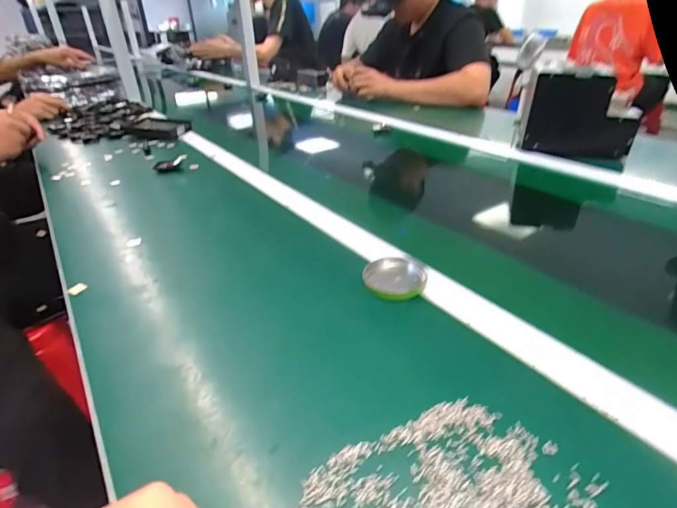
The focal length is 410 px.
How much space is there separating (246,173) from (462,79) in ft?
2.46

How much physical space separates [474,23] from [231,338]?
119.2cm

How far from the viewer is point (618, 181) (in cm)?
73.6

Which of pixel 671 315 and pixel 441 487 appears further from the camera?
pixel 671 315

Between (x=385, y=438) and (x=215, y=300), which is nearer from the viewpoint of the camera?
(x=385, y=438)

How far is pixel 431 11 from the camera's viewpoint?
52.48 inches

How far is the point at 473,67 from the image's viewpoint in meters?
1.18

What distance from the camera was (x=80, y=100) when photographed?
1.27 metres

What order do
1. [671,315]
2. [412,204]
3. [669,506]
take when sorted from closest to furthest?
[669,506] → [671,315] → [412,204]

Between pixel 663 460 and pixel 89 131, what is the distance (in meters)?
1.21

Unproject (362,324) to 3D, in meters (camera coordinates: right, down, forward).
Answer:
(0.033, 0.096, 0.558)

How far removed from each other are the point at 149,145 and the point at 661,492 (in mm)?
993

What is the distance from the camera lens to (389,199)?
1.59 metres

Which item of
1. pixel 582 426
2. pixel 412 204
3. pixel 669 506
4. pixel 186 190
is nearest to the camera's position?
pixel 669 506

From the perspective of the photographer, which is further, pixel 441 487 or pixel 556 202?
pixel 556 202

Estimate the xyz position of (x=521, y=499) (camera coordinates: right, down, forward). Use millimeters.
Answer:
(109, 145, 243)

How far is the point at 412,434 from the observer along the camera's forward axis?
282mm

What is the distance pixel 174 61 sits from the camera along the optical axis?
6.386 ft

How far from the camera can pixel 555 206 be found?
0.80 metres

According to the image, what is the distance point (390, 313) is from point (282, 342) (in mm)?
176

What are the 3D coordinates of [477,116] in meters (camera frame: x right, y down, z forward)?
(0.393, -0.391, 1.164)

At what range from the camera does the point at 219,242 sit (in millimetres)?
611

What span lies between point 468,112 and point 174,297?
37.92 inches
